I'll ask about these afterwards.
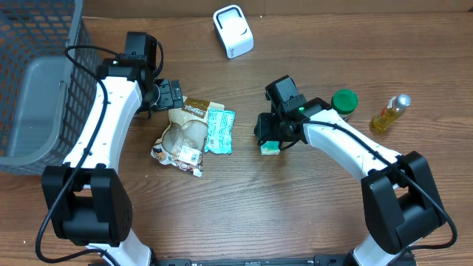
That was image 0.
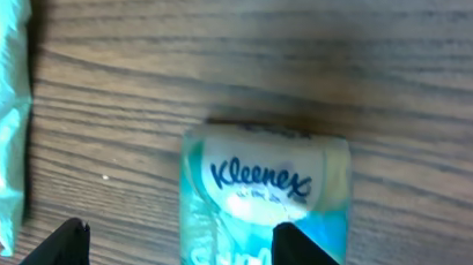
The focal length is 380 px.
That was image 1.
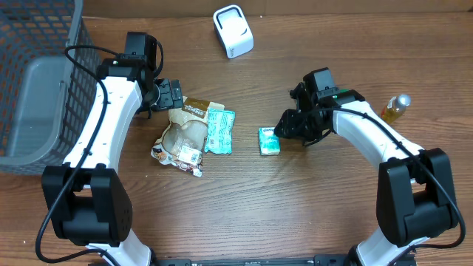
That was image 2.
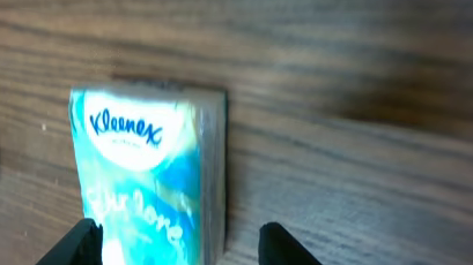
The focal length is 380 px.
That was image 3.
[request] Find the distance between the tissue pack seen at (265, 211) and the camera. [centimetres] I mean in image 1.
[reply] 11.6
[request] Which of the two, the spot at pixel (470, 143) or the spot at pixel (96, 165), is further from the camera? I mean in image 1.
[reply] spot at pixel (96, 165)
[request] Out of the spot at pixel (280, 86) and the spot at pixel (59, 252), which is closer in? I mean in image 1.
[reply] spot at pixel (59, 252)
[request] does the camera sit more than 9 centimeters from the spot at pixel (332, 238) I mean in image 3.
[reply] Yes.
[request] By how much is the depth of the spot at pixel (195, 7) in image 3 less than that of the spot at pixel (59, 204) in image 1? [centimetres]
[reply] 3.8
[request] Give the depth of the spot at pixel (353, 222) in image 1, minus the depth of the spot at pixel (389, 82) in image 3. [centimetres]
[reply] 2.6
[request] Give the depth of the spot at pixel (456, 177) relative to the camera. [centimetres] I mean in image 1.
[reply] 13.2
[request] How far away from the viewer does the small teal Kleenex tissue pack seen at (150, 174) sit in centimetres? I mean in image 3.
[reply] 12.2
